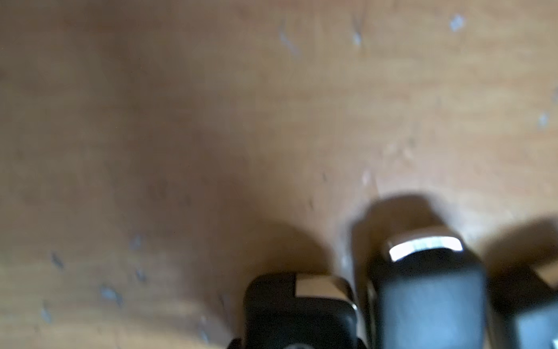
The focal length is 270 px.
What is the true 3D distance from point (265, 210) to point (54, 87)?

2.4 inches

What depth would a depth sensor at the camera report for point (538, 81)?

2.7 inches

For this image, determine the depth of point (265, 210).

3.1 inches

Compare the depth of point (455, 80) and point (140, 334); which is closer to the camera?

point (455, 80)

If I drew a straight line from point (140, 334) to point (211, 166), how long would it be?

2.6 inches

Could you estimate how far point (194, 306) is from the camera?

3.5 inches

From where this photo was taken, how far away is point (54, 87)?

2.8 inches

